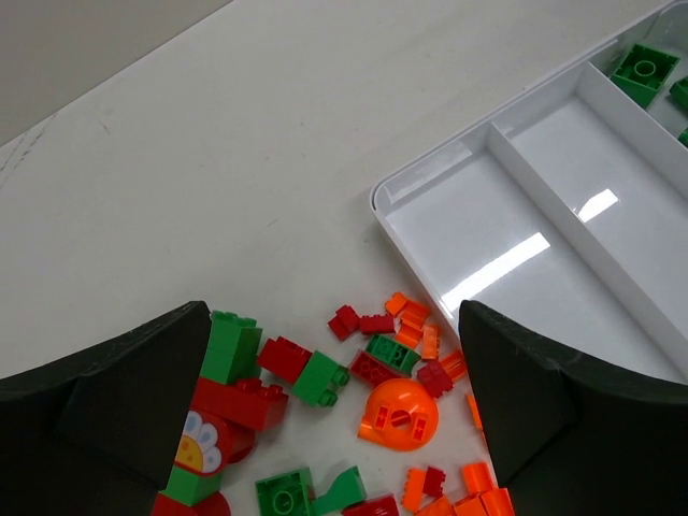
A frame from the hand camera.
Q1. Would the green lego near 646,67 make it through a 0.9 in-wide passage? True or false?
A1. False

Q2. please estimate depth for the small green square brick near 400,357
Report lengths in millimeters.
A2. Approximately 277 mm

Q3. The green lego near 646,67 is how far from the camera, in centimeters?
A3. Approximately 29.5 cm

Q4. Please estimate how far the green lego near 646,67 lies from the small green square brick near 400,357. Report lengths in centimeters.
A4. Approximately 26.9 cm

